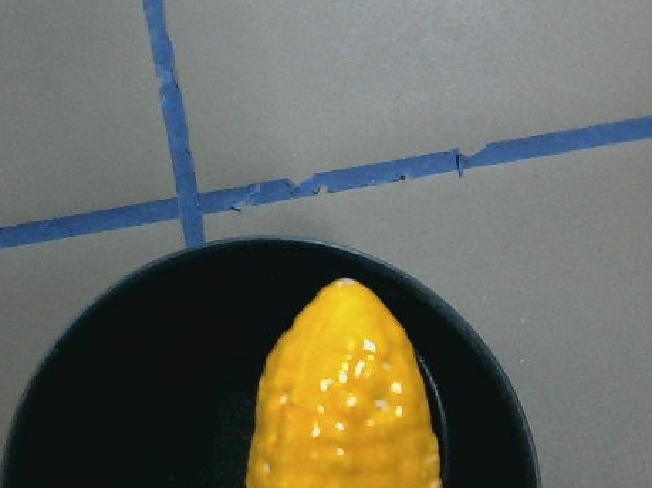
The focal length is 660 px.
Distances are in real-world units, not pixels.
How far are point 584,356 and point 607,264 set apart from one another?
4.4 centimetres

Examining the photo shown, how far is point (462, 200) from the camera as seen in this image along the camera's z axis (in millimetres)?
310

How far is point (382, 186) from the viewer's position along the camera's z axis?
309 millimetres

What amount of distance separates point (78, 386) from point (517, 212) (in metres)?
0.21

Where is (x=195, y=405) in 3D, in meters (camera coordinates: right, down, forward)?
(-0.060, 0.074, 0.296)

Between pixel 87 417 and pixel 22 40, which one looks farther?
pixel 22 40

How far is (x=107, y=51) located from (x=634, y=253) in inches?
10.37

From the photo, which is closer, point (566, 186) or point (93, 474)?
point (93, 474)

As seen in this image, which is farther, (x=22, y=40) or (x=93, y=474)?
(x=22, y=40)

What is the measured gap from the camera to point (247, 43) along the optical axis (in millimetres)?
312

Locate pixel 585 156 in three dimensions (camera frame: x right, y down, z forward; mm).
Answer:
(120, -40, 314)

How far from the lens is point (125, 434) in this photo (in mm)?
290

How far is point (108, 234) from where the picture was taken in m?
0.30

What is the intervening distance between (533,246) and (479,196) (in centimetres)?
3.4

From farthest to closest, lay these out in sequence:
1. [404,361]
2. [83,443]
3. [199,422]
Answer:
[199,422] > [83,443] > [404,361]

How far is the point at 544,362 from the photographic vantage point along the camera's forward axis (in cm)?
30.6

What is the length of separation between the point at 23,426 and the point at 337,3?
0.754 feet

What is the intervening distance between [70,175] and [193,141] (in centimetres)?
6.1

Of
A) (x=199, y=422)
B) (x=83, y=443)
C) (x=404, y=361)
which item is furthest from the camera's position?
(x=199, y=422)

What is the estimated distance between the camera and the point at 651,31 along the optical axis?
0.32 meters

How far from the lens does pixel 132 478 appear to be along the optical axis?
29.0 centimetres

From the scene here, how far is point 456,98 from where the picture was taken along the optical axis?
31.3 cm

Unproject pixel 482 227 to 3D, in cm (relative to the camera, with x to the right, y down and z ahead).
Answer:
(7.2, -0.7, 30.9)
